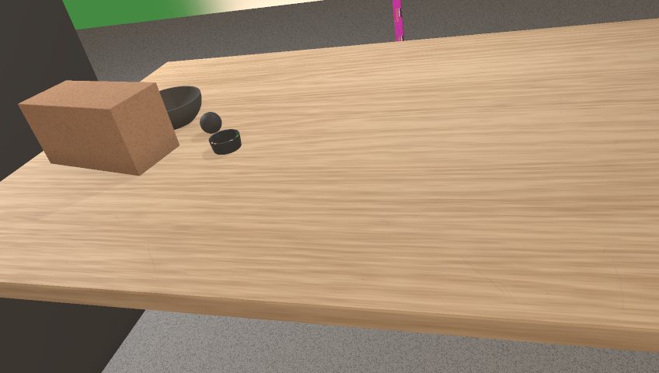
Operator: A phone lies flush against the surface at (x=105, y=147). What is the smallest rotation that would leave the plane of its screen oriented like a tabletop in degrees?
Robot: 90
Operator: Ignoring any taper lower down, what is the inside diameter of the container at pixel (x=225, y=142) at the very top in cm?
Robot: 4.8
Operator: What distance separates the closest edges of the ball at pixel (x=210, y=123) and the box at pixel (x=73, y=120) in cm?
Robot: 4.7
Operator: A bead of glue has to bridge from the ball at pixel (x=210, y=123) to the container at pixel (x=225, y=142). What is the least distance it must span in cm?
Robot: 3.4
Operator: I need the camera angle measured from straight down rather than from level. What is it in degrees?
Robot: 57
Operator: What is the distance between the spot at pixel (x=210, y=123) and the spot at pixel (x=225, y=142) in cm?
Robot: 8.8
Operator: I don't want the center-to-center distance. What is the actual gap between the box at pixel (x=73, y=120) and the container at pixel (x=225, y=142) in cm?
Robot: 7.6
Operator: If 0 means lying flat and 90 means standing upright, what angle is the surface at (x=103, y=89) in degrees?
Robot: 0
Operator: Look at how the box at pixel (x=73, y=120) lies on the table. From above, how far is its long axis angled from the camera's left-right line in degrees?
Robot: 26
